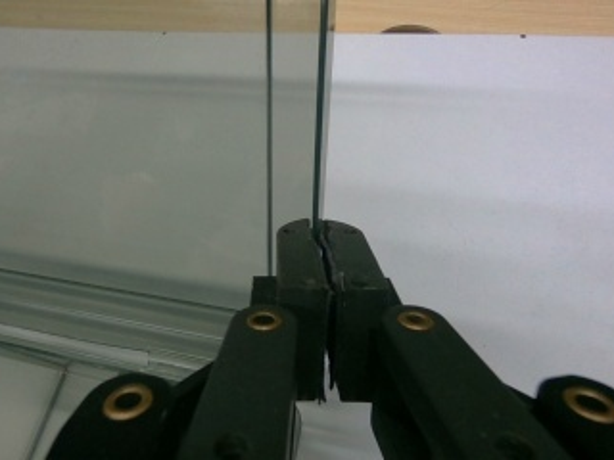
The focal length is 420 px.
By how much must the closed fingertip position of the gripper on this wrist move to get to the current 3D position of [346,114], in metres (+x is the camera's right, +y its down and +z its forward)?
(0.017, -0.064, 0.096)

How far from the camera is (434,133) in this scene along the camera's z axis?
0.653 ft

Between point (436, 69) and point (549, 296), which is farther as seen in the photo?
point (436, 69)

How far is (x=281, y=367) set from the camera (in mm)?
60

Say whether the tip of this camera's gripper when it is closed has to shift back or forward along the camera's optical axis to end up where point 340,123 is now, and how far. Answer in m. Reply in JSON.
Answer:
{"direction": "forward", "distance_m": 0.094}

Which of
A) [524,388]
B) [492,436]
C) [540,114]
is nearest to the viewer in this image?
[492,436]

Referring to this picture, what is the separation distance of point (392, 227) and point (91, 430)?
0.15 m

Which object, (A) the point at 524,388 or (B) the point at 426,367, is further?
(A) the point at 524,388

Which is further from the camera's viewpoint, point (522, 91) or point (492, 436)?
point (522, 91)

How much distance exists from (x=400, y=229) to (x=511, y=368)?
0.215ft

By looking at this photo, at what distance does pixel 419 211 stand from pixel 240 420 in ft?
0.48

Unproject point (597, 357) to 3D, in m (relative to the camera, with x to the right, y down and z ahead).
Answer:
(0.101, 0.044, 0.151)

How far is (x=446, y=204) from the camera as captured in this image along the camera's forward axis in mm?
182

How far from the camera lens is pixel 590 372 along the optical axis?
14.9 cm

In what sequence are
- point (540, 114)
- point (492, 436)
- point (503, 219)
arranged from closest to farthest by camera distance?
point (492, 436) < point (503, 219) < point (540, 114)

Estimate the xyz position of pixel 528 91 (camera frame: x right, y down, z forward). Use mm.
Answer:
(105, -66, 204)

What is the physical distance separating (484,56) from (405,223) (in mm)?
105

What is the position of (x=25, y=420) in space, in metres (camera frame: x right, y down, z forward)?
(-0.108, 0.073, 0.152)

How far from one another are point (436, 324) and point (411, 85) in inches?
6.72

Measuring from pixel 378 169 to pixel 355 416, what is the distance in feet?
0.34

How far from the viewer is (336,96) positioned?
0.21 meters

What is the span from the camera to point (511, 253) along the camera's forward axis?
0.17 m

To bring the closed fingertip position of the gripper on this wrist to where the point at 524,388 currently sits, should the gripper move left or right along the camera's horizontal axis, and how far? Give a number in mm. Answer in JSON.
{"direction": "right", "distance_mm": 73}

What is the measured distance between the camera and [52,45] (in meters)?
0.24

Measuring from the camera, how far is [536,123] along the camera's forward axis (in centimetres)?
19.6

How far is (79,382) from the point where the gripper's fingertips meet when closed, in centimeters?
11.4

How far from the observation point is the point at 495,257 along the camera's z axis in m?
0.17
